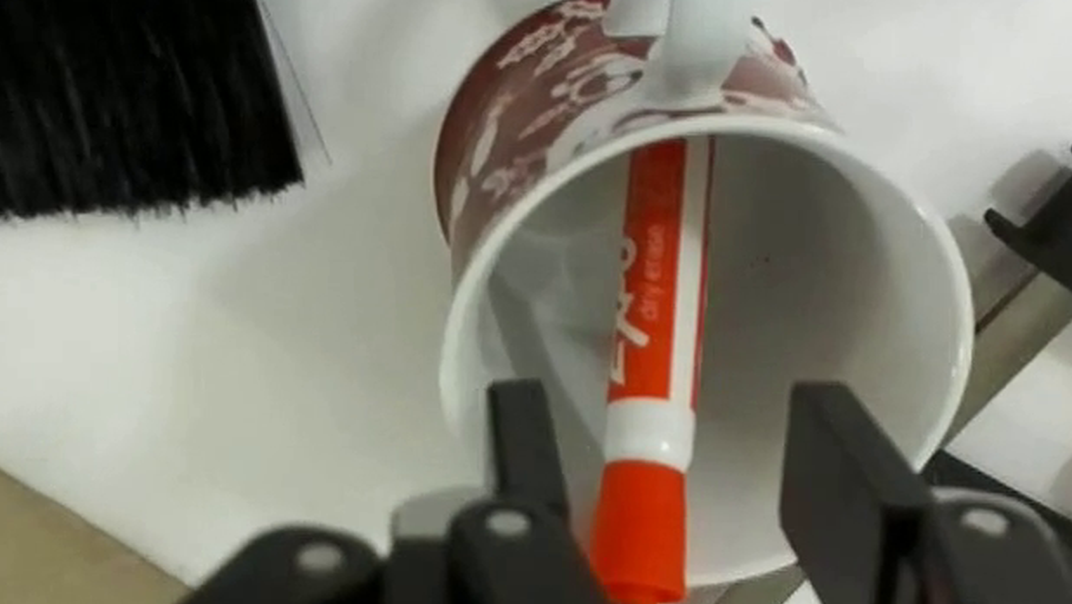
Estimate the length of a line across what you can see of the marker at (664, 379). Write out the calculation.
Real span ≈ 1.4 cm
Opposite edges: (610, 376), (694, 382)
Span in pixels = √((694 - 610)² + (382 - 376)²) = 84 px
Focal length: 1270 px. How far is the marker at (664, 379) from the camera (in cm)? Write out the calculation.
Distance = focal length · real span / span in pixels = 1270 · 1.4 / 84 = 21.2 cm
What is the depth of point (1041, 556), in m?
0.122
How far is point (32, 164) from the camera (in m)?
0.278
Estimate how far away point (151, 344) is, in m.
0.315
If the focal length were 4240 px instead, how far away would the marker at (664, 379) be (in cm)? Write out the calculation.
Distance = focal length · real span / span in pixels = 4240 · 1.4 / 84 = 70.7 cm
